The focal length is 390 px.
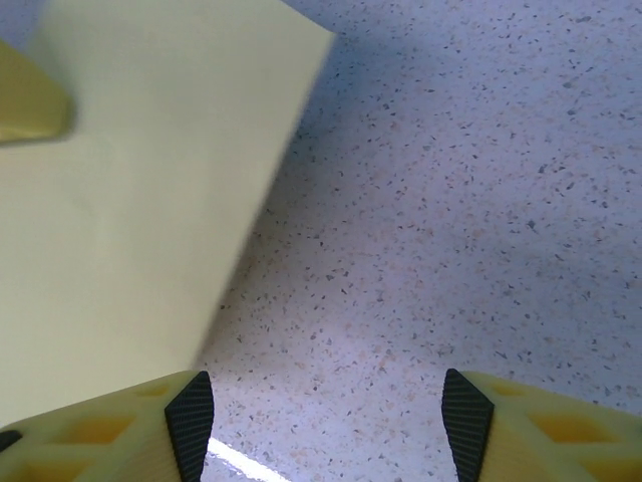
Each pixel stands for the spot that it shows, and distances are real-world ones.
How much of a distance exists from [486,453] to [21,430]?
0.262ft

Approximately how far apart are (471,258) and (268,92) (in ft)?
0.43

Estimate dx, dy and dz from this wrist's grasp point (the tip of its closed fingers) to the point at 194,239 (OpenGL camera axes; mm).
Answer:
(-50, 37, -55)

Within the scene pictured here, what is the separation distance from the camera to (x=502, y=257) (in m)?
0.20

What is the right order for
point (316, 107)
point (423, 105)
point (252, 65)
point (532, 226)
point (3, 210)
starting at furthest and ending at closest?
point (316, 107)
point (423, 105)
point (532, 226)
point (252, 65)
point (3, 210)

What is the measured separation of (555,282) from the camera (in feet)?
0.63

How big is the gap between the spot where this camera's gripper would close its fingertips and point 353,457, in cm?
12.8

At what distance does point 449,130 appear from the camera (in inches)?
9.08

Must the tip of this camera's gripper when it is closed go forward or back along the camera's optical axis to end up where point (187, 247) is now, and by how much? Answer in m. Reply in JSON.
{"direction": "forward", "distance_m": 0.055}

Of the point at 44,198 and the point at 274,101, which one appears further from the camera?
the point at 274,101

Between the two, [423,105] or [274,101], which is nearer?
[274,101]

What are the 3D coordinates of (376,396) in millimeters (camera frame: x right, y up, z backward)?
(28, -78, -202)

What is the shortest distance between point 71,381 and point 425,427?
15.5 cm

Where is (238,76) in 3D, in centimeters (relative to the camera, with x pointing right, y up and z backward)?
(-3.3, 6.6, -15.4)

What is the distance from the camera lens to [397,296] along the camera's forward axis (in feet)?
0.70

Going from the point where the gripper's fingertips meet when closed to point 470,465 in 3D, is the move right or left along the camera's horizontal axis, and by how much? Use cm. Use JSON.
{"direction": "right", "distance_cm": 2.9}

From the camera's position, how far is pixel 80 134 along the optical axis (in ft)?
0.45

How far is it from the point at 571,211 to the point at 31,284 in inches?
9.34

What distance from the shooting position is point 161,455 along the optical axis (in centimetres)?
6.7

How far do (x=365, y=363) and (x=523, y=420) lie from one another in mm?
146

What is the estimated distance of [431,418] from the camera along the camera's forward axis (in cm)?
19.1

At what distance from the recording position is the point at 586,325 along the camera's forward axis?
0.18 metres

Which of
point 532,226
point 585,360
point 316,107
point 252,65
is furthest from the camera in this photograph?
point 316,107

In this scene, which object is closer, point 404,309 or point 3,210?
point 3,210

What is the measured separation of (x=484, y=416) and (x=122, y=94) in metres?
0.15

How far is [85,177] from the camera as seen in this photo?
5.39 inches

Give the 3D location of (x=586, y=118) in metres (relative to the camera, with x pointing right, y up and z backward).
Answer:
(0.142, 0.068, -0.209)
